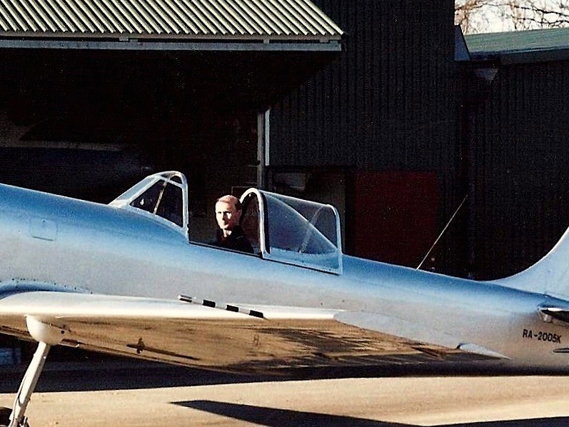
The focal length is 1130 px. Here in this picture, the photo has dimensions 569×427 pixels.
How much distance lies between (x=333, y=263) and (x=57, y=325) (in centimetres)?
262

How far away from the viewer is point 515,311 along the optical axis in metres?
10.6

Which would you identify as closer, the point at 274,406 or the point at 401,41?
the point at 274,406

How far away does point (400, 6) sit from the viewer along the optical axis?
65.3 ft

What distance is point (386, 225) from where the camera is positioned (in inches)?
771

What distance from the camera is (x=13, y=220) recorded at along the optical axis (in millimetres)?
8350

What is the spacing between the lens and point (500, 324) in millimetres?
10461

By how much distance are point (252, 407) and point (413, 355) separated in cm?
403

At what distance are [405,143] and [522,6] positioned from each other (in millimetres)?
34601

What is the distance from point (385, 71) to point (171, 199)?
11151 millimetres

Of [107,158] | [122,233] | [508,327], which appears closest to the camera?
[122,233]

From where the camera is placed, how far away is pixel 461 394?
13061mm

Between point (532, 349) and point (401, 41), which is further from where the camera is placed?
point (401, 41)

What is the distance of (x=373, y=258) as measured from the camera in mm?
19763

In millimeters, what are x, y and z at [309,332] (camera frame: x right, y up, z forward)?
(163, -778, 7417)

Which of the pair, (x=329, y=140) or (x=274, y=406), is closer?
(x=274, y=406)

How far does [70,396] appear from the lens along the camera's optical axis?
1243cm

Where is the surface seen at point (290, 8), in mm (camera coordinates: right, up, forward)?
(83, 3020, 16981)

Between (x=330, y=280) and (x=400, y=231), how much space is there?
1035cm

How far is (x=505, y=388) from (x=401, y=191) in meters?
6.75

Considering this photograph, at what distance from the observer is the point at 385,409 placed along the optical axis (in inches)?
467

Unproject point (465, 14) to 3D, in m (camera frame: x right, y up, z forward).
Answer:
(8.67, 9.57, 56.42)

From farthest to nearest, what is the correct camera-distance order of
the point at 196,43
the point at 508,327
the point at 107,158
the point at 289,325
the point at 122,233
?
1. the point at 107,158
2. the point at 196,43
3. the point at 508,327
4. the point at 122,233
5. the point at 289,325
